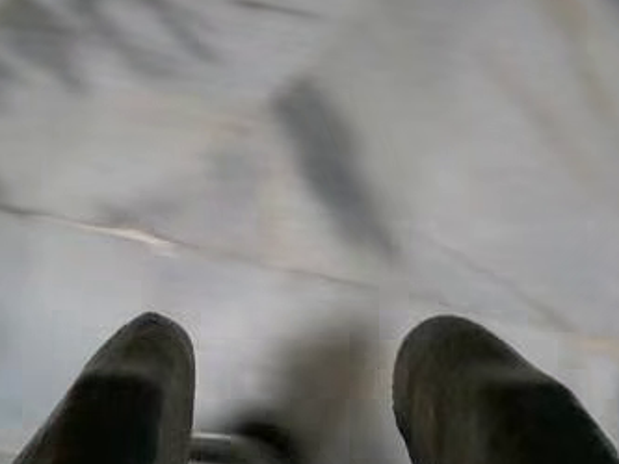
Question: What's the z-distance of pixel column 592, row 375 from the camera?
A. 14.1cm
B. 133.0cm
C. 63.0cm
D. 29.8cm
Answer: C

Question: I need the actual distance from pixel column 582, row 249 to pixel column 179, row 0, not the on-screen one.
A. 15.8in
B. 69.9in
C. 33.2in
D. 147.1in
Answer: A

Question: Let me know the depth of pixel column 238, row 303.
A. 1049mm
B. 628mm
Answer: B

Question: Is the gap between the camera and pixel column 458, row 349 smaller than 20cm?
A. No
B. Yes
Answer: B

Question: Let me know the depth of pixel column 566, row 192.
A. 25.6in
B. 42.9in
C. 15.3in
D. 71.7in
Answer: A

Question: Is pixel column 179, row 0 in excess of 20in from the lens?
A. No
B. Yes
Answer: B

